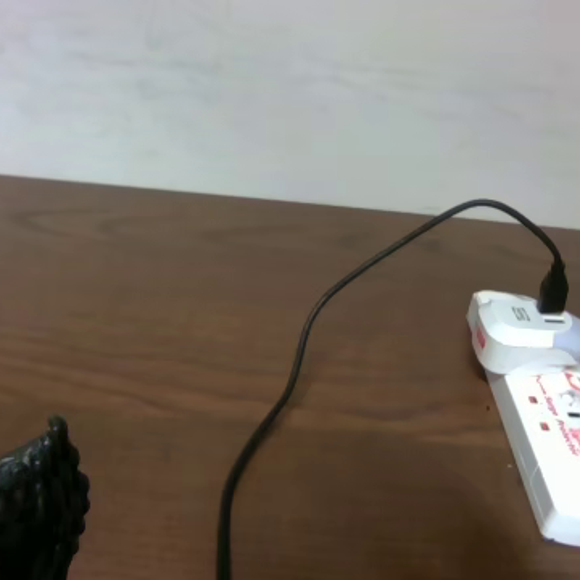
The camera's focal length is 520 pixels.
If you faced the camera, which of your ears, right or left, would be nearer to the black plug at (553, 295)? Format: JSON
=> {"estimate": "left"}
Which half of the frame is the better place to drop a tool that must not touch the black plug at (553, 295), left or right? Format: JSON
=> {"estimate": "left"}
